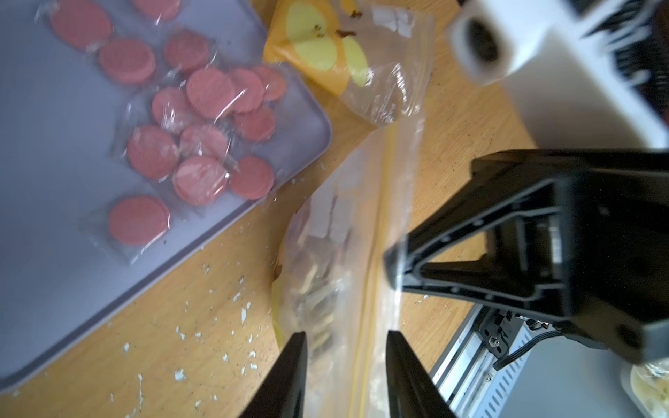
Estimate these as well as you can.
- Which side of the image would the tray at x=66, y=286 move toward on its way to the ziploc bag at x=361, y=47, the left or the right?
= right
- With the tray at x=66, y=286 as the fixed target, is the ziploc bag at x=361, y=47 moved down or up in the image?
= down
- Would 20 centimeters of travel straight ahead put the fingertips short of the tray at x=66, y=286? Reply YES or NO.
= NO.
